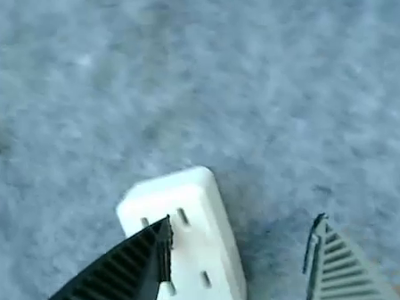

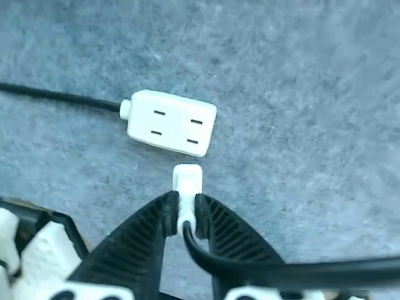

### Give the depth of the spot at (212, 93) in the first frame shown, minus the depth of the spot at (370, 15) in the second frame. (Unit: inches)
-1.0

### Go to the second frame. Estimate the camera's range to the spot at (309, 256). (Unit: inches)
7.7

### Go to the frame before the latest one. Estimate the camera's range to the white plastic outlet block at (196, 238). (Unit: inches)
4.9

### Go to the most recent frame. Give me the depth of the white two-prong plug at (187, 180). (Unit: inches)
5.7

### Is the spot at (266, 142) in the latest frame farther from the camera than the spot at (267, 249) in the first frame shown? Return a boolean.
True

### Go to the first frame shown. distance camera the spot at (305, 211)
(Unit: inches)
5.2

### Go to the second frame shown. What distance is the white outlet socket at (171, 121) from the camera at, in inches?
6.3

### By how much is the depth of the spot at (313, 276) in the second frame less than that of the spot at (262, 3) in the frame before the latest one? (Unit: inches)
1.9

